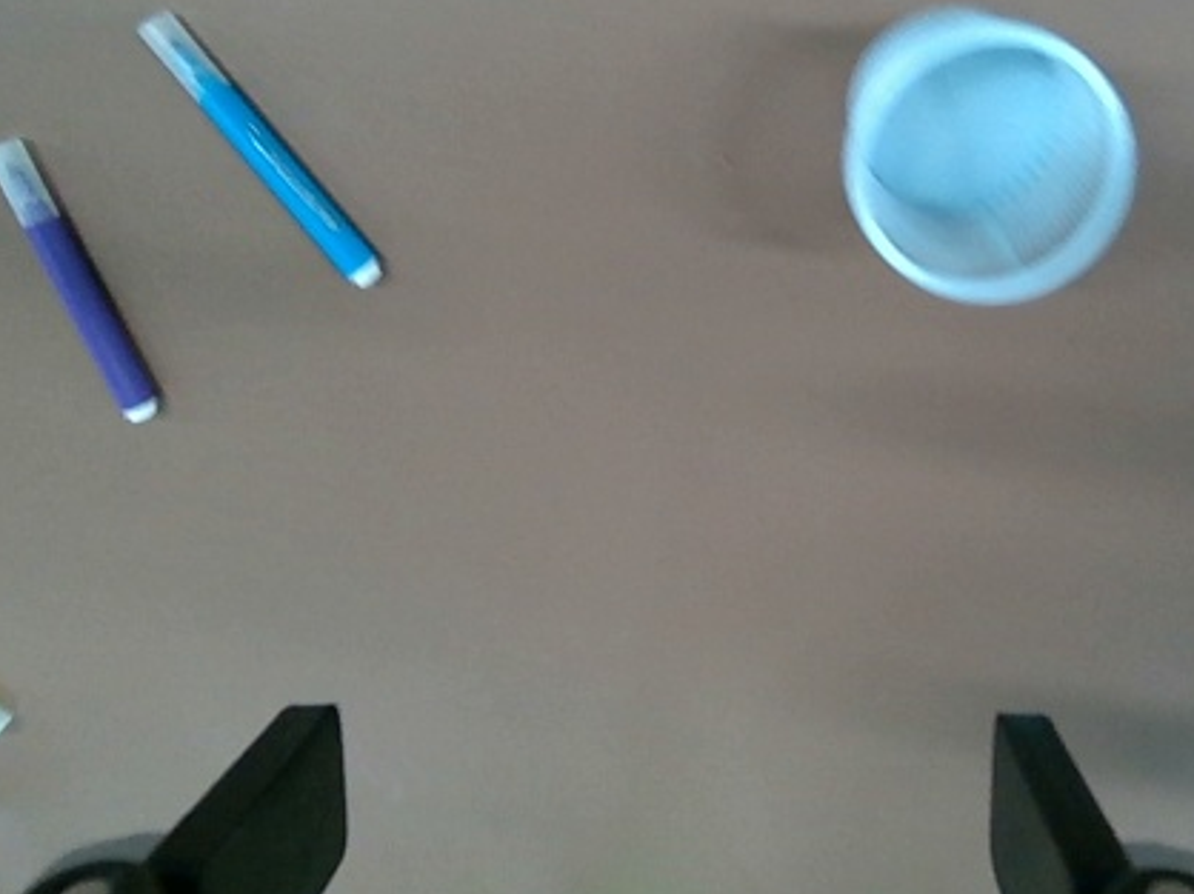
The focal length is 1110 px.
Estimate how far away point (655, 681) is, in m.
0.559
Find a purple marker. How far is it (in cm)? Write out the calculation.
Pixel: (49, 232)
Edge pixels: (1, 142), (150, 416)
Apparent size = √((150 − 1)² + (416 − 142)²) = 312 px
Actual size ≈ 13.3 cm
Distance from the camera = focal length × actual size / apparent size = 1110 × 13.3 / 312 = 47.3 cm
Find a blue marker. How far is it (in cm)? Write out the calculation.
Pixel: (184, 55)
Edge pixels: (151, 18), (375, 282)
Apparent size = √((375 − 151)² + (282 − 18)²) = 346 px
Actual size ≈ 13.7 cm
Distance from the camera = focal length × actual size / apparent size = 1110 × 13.7 / 346 = 44.0 cm
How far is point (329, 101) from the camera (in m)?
0.458
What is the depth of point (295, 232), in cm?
48.0
